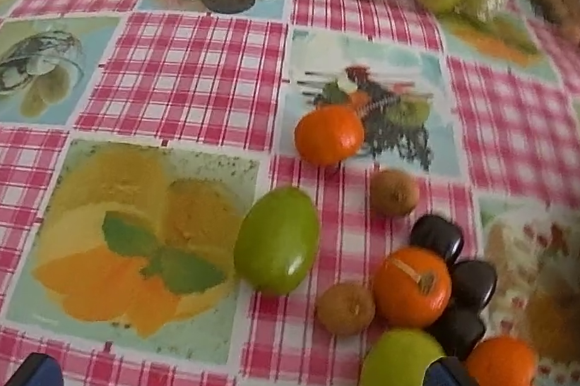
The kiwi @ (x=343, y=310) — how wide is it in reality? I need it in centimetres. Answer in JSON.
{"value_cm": 2.6}
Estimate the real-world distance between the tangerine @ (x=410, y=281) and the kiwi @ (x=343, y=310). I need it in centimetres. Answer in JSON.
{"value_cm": 3.1}
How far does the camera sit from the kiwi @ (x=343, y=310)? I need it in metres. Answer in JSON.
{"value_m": 0.180}
